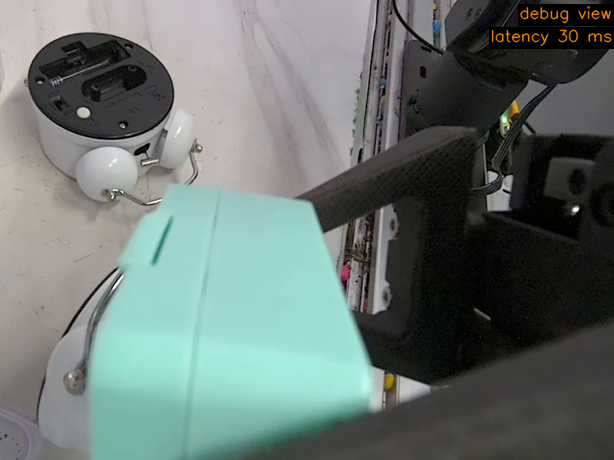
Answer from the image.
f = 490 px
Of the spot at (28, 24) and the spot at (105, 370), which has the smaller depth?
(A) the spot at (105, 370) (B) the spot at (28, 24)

(A)

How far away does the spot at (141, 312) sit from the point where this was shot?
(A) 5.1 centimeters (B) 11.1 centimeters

(A)

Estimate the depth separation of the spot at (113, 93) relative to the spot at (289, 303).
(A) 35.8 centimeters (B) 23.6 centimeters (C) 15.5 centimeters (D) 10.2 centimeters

(B)

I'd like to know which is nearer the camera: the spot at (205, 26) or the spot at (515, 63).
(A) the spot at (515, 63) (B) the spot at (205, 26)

(A)

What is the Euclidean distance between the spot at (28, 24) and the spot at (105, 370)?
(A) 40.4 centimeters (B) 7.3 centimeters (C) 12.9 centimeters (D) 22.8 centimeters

(A)

